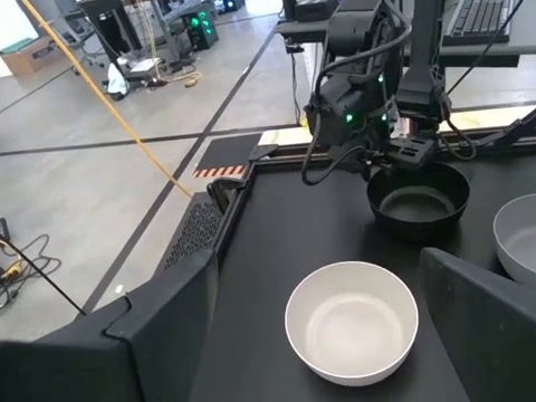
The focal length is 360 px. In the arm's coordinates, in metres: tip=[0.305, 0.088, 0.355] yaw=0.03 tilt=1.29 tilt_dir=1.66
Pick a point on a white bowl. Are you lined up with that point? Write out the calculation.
White bowl: at (350, 313)
Where the gripper would land, going straight down: below the image
Offset right in the image ≈ 0.000 m
Offset up in the image ≈ 0.235 m
Image right, in the arm's axes = (cos(yaw), sin(yaw)) = (cos(0.03), sin(0.03)) = (1.000, 0.030)
Image up, in the arm's axes = (-sin(yaw), cos(yaw)) = (-0.030, 1.000)
Move = offset right × image right + offset up × image up = 0.000 × (1.000, 0.030) + 0.235 × (-0.030, 1.000) = (-0.007, 0.235) m
Goal = tip + move = (0.305, 0.088) + (-0.007, 0.235) = (0.298, 0.323) m
Distance to move = √((-0.007)² + 0.235²) = 0.235 m
Lined up (within 0.02 m)? 0.235 ≥ 0.02, so no
